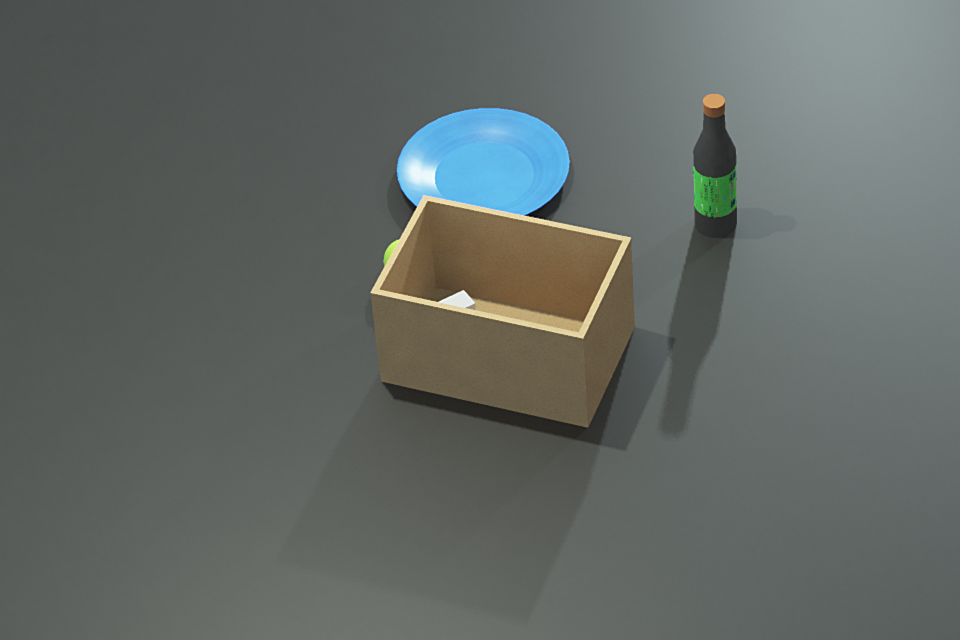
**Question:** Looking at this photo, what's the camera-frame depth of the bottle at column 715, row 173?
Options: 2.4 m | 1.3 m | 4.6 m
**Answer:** 4.6 m

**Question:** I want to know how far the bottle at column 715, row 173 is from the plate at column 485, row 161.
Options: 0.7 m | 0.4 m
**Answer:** 0.4 m

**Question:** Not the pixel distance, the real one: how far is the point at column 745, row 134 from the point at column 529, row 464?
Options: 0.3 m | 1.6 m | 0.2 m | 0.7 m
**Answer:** 0.7 m

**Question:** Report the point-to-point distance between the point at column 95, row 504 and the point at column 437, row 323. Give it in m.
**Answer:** 0.5 m.

